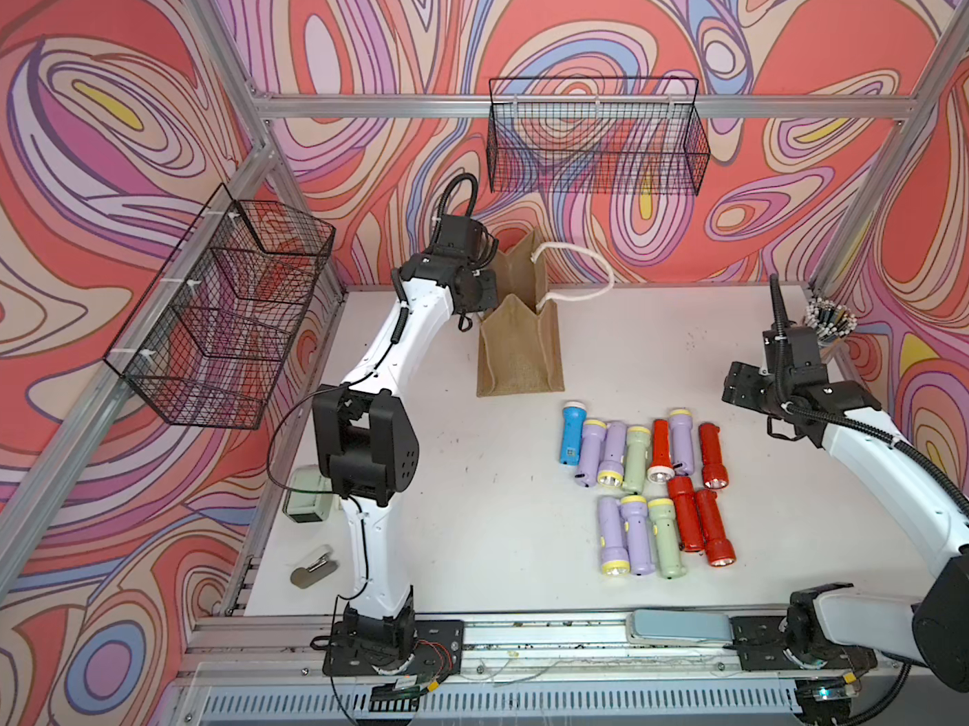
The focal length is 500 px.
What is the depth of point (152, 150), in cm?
70.2
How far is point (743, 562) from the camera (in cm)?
83.1
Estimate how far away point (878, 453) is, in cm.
51.6
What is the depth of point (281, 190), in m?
1.019
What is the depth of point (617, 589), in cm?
81.0
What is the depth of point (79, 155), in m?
0.590
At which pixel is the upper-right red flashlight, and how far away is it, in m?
(716, 477), 0.891 m
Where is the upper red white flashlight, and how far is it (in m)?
(661, 471), 0.897 m
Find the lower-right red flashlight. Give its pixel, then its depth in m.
(720, 549), 0.817 m
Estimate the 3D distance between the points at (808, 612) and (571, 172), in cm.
85.1
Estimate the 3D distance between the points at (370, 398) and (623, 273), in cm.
83.6
